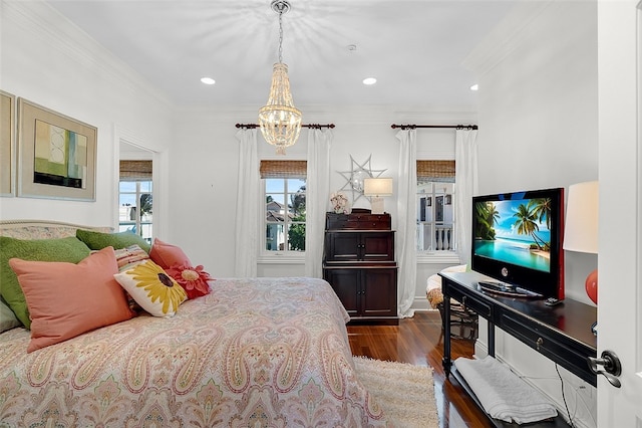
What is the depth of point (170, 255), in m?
2.301
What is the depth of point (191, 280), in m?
2.160
